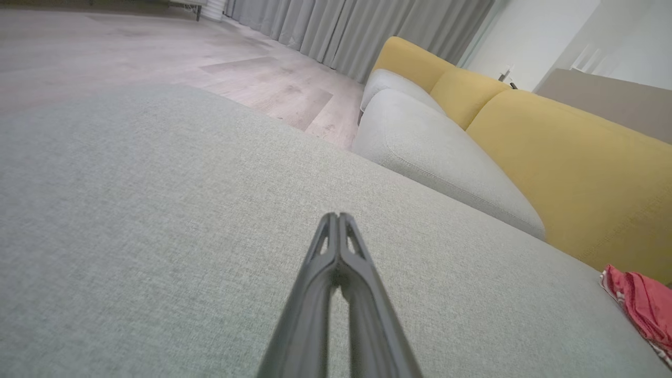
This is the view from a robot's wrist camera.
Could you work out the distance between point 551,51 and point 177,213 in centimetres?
224

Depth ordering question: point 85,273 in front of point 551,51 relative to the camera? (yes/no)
Yes

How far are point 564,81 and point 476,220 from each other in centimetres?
161

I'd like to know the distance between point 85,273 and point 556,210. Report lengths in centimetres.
103

